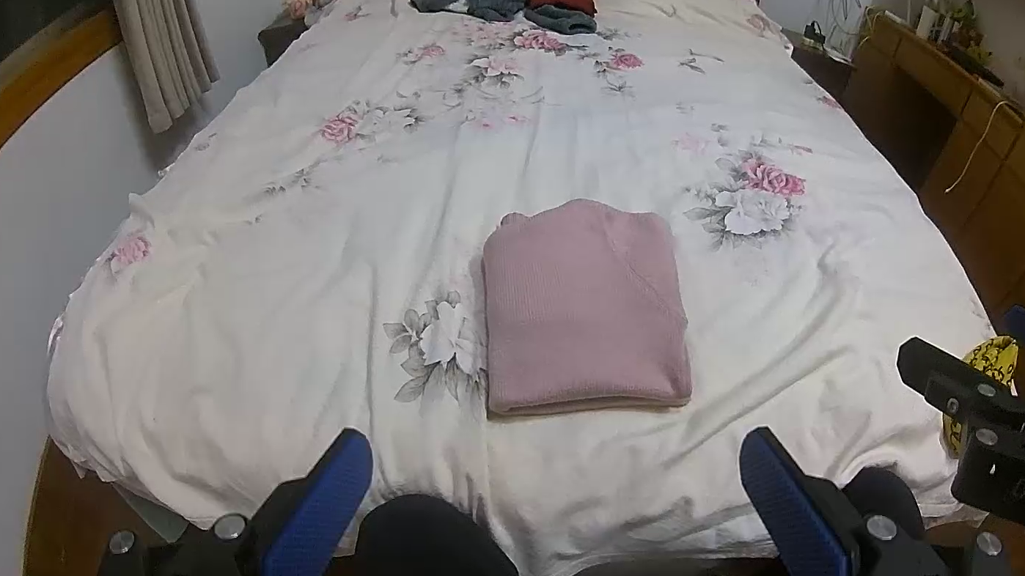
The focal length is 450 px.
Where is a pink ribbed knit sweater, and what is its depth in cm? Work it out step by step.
Pixel: (583, 310)
Endpoints: (486, 310), (680, 299)
Size in the image = √((680 − 486)² + (310 − 299)²) = 194 px
Real size ≈ 21.6 cm
Depth = focal length × real size / size in the image = 450 × 21.6 / 194 = 50.1 cm
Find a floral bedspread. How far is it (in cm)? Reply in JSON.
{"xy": [290, 290], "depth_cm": 50.8}
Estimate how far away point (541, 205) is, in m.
0.663
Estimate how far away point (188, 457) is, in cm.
37.9
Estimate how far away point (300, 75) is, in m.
0.895
